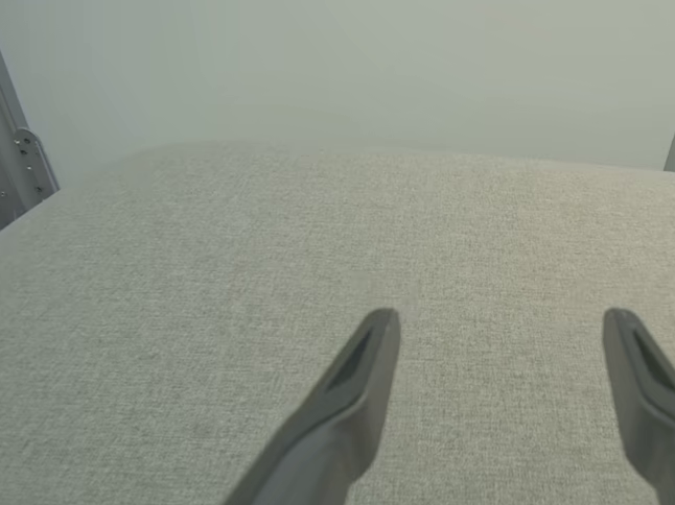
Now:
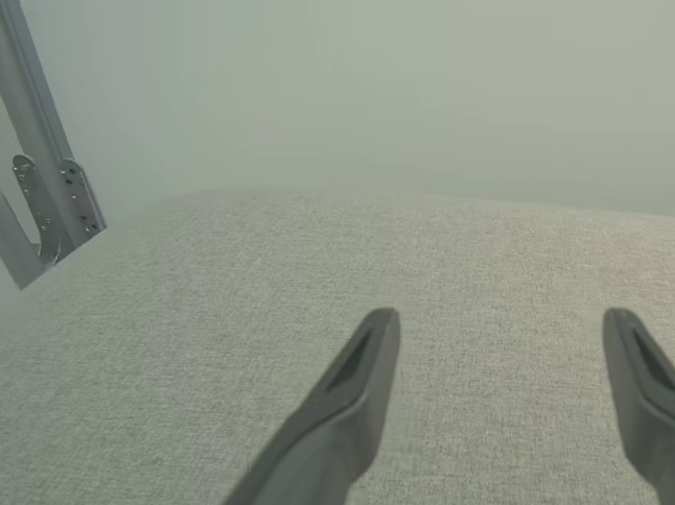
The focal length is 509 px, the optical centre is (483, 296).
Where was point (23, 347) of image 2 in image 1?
[8, 275]
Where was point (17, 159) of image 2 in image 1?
out of view
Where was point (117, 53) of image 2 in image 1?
[72, 17]
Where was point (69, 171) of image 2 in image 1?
[24, 141]
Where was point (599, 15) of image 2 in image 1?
out of view
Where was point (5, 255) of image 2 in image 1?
out of view
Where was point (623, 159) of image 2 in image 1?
[582, 122]
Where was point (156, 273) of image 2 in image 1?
[134, 211]
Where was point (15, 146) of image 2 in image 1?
out of view
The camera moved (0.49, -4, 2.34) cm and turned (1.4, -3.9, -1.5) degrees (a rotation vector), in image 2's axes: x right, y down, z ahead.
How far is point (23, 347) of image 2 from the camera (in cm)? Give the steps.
Match in image 1: (8, 275)
Lens distortion: too large to triangulate
Depth ≈ 26.9 cm
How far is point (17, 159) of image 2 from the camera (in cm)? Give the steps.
Match in image 1: out of view, so can't triangulate
Depth ≈ 69.0 cm
